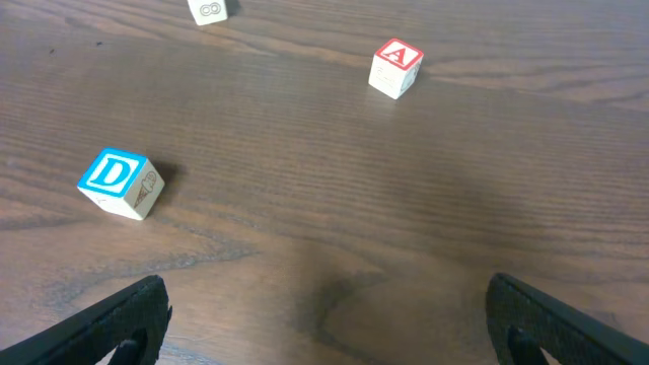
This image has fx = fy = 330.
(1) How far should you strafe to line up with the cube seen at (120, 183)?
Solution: Should be 11.7 centimeters left.
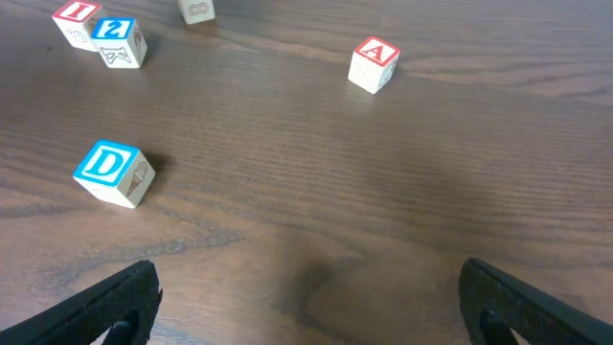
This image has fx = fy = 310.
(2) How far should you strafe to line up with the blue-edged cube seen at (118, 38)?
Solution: Should be 15.4 centimeters left.
